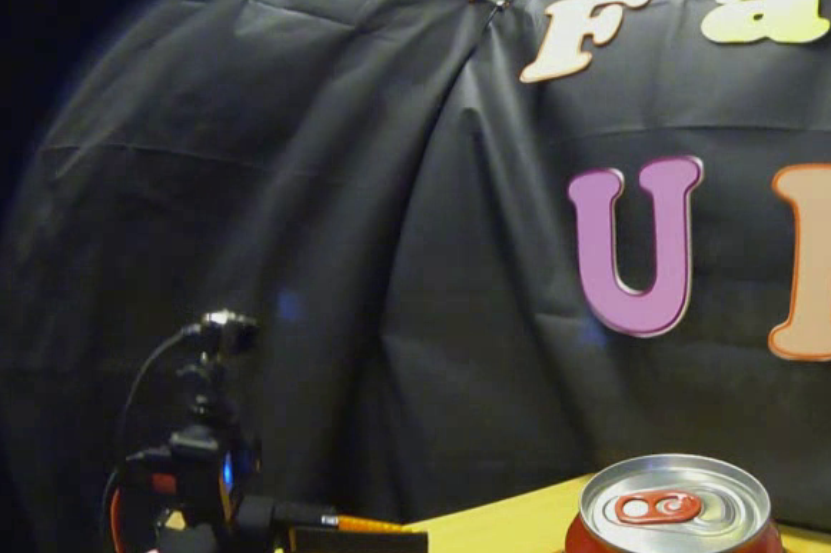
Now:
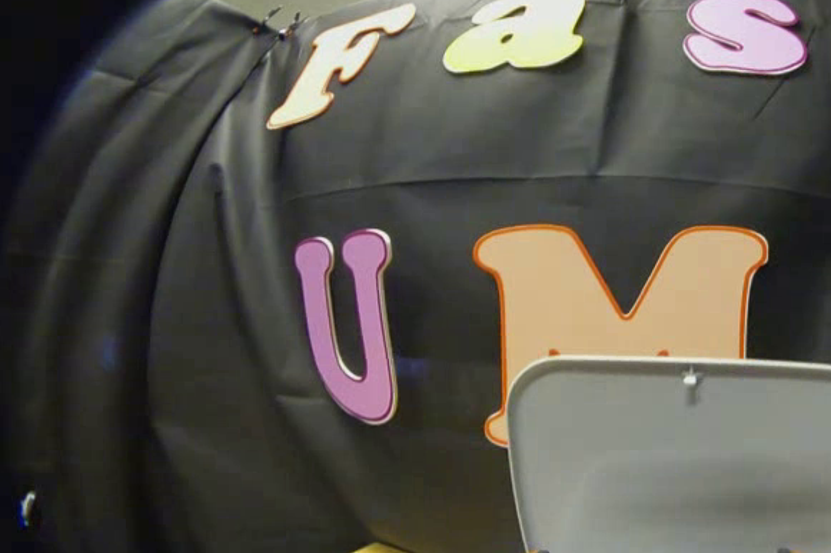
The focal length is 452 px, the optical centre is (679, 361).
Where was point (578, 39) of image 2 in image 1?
[825, 22]
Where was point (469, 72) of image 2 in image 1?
[732, 42]
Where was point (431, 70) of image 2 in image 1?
[693, 39]
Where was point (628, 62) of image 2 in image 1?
out of view
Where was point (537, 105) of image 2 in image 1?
[803, 72]
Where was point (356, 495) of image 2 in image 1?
[598, 416]
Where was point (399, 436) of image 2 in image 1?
[668, 352]
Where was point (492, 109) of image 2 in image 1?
[762, 73]
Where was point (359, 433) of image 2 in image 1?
[622, 351]
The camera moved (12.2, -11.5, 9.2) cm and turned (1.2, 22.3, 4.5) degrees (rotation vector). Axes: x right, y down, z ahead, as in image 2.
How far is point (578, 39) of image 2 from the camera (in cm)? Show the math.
Match in image 1: (825, 22)
Lens distortion: too large to triangulate
Depth ≈ 47.6 cm
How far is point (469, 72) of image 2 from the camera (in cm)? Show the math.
Match in image 1: (732, 42)
Lens distortion: too large to triangulate
Depth ≈ 47.3 cm
